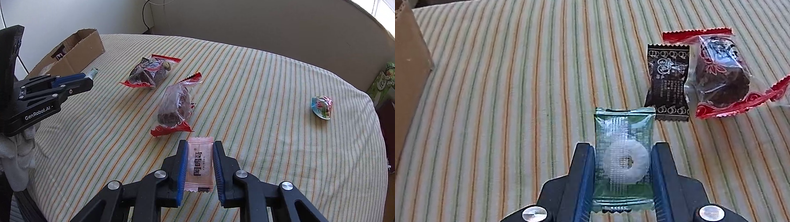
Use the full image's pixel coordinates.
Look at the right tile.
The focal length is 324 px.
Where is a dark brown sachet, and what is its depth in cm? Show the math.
Pixel: (667, 84)
Endpoints: (649, 82), (685, 82)
Span in the image = 685 − 649 = 36 px
True span ≈ 2.3 cm
Depth = focal length × true span ÷ span in the image = 324 × 2.3 ÷ 36 = 20.7 cm
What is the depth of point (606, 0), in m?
0.28
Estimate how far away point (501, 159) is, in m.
0.17
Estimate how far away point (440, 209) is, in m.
0.14
